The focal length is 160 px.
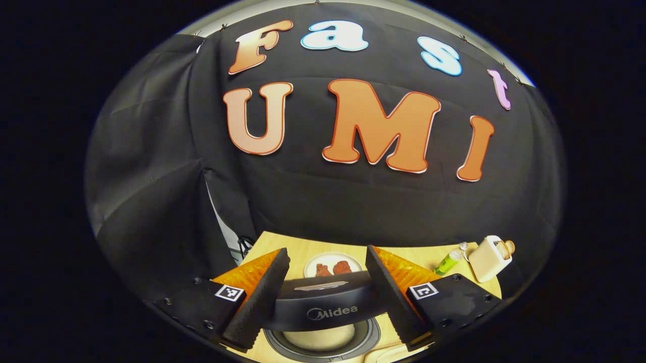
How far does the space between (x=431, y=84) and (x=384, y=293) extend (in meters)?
0.614

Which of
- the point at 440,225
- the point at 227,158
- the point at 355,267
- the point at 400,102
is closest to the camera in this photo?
the point at 400,102

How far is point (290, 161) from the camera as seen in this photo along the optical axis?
22.68 inches

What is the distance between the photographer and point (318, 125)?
19.02 inches

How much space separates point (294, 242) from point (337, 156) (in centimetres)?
44.6

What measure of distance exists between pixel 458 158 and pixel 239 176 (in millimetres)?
988

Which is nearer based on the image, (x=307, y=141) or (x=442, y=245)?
(x=307, y=141)

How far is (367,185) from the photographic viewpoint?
55.2 cm

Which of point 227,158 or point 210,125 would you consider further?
point 227,158

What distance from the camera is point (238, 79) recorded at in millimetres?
445

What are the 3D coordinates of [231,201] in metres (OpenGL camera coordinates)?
(-0.534, -0.120, -0.823)

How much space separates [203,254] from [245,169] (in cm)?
66.0

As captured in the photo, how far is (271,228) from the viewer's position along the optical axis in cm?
83.3

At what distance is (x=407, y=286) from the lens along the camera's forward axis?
0.071m

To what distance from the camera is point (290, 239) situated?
0.666 metres

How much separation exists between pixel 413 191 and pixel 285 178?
0.494m

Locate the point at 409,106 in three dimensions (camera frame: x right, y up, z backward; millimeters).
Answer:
(265, 271, -394)

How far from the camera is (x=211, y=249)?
0.745m

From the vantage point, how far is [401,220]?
0.597 m

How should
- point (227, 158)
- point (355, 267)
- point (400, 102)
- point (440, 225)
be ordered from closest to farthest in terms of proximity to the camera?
point (400, 102), point (355, 267), point (440, 225), point (227, 158)

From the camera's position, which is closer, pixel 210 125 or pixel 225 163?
pixel 210 125

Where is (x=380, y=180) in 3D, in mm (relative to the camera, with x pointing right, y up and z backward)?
(197, 12, -534)

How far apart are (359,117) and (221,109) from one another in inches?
23.77
